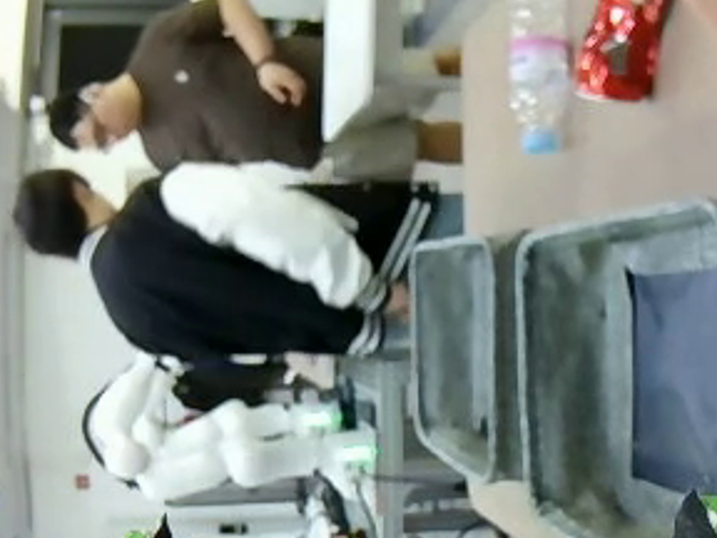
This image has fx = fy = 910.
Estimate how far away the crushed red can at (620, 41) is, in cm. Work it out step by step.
Real span ~ 5.3 cm
Edges: (587, 34), (658, 49)
Span in pixels = sqrt((658 - 587)**2 + (49 - 34)**2) = 73 px
Distance from the camera = focal length * real span / span in pixels = 910 * 5.3 / 73 = 66.1 cm
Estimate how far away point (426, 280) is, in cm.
103.4
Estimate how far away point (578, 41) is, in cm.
77.4
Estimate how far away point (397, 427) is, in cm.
235.3
